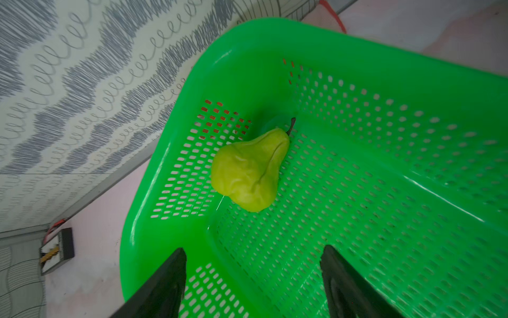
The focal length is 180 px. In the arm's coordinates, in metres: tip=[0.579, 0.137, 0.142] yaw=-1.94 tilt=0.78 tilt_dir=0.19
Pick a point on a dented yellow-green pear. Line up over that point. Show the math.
Dented yellow-green pear: pixel (250, 170)
Where the gripper would land: (300, 223)
Error right in the image ≈ -0.029 m
Error up in the image ≈ 0.049 m
Image right, in the arm's axes = (cos(yaw), sin(yaw)) = (cos(-1.94), sin(-1.94)) = (-0.361, -0.933)
Image up, in the arm's axes = (-sin(yaw), cos(yaw)) = (0.933, -0.361)
Move = error right × image right + error up × image up = -0.029 × (-0.361, -0.933) + 0.049 × (0.933, -0.361) = (0.056, 0.009) m
New position = tip + move = (0.579, 0.137) + (0.056, 0.009) = (0.635, 0.146) m
Length of the move = √(0.056² + 0.009²) = 0.057 m
Lined up before the move (within 0.02 m)? 0.057 ≥ 0.02, so no
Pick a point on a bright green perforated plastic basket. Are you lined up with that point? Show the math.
Bright green perforated plastic basket: pixel (385, 55)
Where the gripper would land: (300, 223)
Error right in the image ≈ 0.069 m
Error up in the image ≈ 0.095 m
Image right, in the arm's axes = (cos(yaw), sin(yaw)) = (cos(-1.94), sin(-1.94)) = (-0.361, -0.933)
Image up, in the arm's axes = (-sin(yaw), cos(yaw)) = (0.933, -0.361)
Move = error right × image right + error up × image up = 0.069 × (-0.361, -0.933) + 0.095 × (0.933, -0.361) = (0.064, -0.099) m
New position = tip + move = (0.579, 0.137) + (0.064, -0.099) = (0.643, 0.038) m
Length of the move = √(0.064² + (-0.099)²) = 0.118 m
Lined up (within 0.02 m)? 0.118 ≥ 0.02, so no
